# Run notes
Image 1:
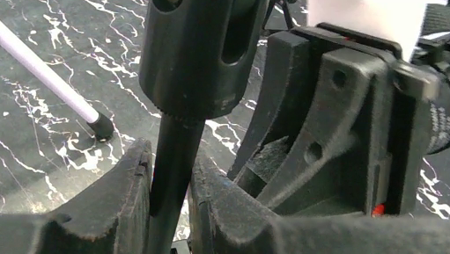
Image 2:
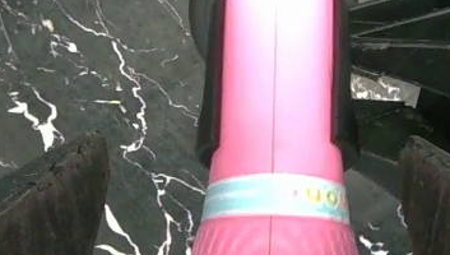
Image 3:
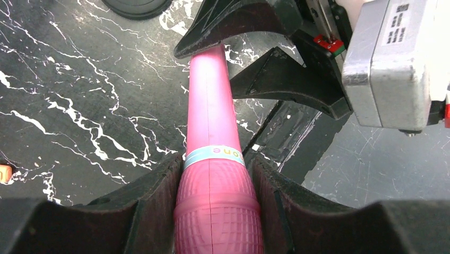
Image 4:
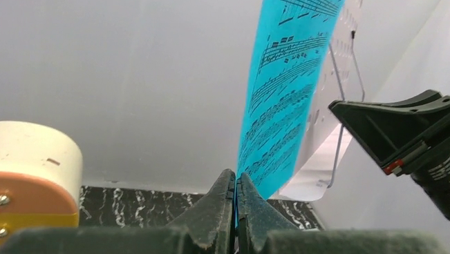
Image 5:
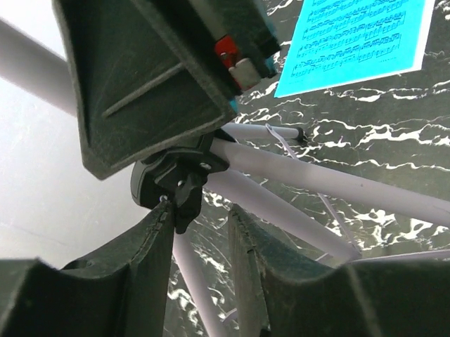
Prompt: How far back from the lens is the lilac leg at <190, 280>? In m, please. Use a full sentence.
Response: In camera coordinates, the lilac leg at <190, 280> has a depth of 0.197 meters.

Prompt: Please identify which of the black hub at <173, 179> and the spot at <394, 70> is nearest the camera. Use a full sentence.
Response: Out of the black hub at <173, 179> and the spot at <394, 70>, closest to the camera is the black hub at <173, 179>.

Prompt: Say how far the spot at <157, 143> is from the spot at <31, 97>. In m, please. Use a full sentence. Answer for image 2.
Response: As the crow flies, the spot at <157, 143> to the spot at <31, 97> is 0.093 meters.

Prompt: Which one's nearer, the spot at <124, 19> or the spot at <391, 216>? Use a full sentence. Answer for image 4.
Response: For the spot at <124, 19> versus the spot at <391, 216>, closer to the camera is the spot at <124, 19>.

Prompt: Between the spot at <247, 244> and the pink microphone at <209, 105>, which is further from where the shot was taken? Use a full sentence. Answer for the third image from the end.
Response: Comparing the spot at <247, 244> and the pink microphone at <209, 105>, the more distant object is the pink microphone at <209, 105>.

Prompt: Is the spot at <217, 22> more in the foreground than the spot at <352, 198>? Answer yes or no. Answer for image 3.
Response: Yes

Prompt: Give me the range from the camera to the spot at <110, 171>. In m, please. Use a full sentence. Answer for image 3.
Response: In camera coordinates, the spot at <110, 171> has a depth of 0.352 meters.

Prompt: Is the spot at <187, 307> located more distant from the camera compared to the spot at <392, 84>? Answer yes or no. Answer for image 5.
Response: Yes

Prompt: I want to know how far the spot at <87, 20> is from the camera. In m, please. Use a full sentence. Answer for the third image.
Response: The estimated depth of the spot at <87, 20> from the camera is 0.305 meters.

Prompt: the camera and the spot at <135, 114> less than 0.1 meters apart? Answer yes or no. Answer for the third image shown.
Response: No

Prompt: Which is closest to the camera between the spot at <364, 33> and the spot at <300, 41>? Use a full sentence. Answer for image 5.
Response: In the comparison between the spot at <364, 33> and the spot at <300, 41>, the closer to the camera is the spot at <364, 33>.

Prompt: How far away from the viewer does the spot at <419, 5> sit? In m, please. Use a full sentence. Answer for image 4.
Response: The spot at <419, 5> has a depth from the camera of 0.889 meters.

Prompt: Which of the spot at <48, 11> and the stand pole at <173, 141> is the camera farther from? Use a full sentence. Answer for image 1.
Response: For the spot at <48, 11> versus the stand pole at <173, 141>, the deeper object is the spot at <48, 11>.

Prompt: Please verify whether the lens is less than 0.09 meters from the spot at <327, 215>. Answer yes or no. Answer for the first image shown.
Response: No

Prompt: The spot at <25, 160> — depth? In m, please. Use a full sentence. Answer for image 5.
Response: The spot at <25, 160> lies at roughly 0.507 meters from the camera.

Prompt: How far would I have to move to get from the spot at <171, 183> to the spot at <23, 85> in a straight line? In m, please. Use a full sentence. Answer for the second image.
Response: A string stretched from the spot at <171, 183> to the spot at <23, 85> would measure 0.124 meters.

